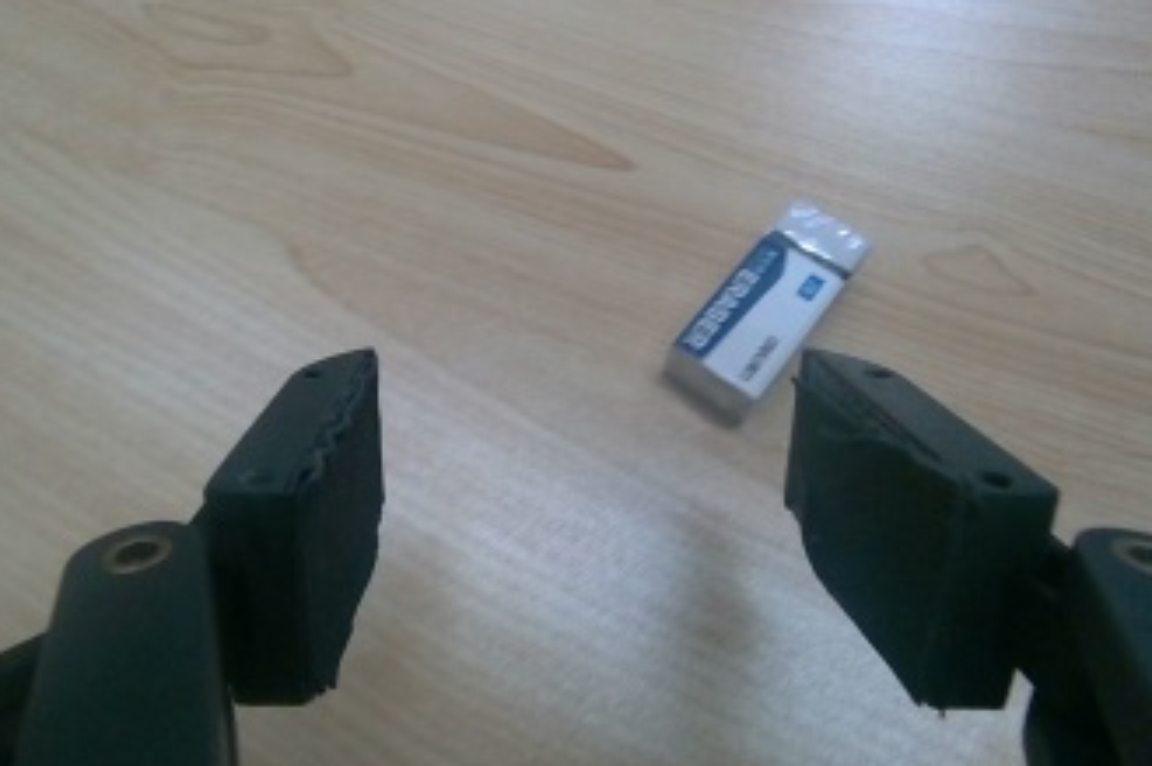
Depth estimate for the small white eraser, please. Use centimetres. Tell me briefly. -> Along the camera's viewing axis, the small white eraser is 13.5 centimeters out.
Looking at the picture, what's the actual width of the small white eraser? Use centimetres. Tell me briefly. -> For the small white eraser, the width is 1.7 centimeters.
